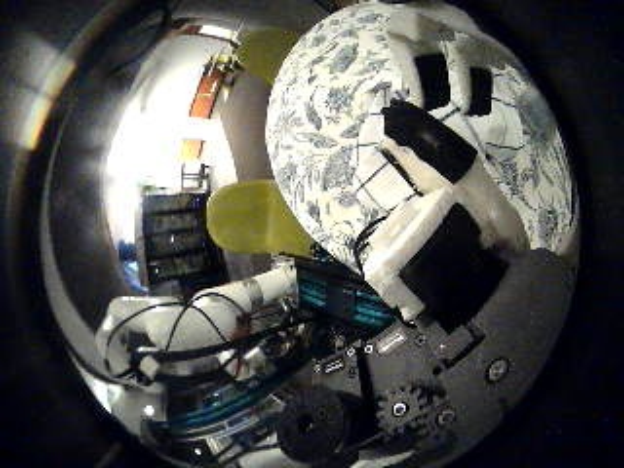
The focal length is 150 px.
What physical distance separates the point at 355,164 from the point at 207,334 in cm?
42.8

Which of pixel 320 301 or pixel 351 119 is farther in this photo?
pixel 320 301

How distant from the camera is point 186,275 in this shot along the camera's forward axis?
246.3cm

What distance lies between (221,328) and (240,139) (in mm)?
2856

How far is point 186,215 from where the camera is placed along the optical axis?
278.0cm

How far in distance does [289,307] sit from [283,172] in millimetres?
450

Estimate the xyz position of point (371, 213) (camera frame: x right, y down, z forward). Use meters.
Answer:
(0.107, -0.031, 0.251)

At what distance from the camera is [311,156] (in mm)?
321

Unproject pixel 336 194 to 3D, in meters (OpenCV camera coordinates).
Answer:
(0.051, -0.074, 0.292)

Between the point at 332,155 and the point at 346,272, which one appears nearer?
the point at 332,155

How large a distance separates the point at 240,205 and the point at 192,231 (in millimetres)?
2988

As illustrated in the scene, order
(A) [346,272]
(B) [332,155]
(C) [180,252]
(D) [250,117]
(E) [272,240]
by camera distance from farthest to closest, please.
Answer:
1. (C) [180,252]
2. (D) [250,117]
3. (E) [272,240]
4. (A) [346,272]
5. (B) [332,155]

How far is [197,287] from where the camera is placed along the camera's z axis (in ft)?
8.481

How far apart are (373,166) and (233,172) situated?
111.34 inches

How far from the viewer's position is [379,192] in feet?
0.673

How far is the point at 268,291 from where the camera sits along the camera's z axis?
429mm

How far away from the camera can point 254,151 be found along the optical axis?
75.22 inches

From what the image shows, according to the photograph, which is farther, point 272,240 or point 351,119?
point 272,240

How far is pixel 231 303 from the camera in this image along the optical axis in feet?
1.030

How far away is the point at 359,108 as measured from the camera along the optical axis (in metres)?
0.229

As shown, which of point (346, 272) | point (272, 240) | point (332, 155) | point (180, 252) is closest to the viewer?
point (332, 155)

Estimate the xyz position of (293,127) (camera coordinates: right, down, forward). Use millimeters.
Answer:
(-47, -275, 345)

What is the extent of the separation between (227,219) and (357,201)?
2.630 ft
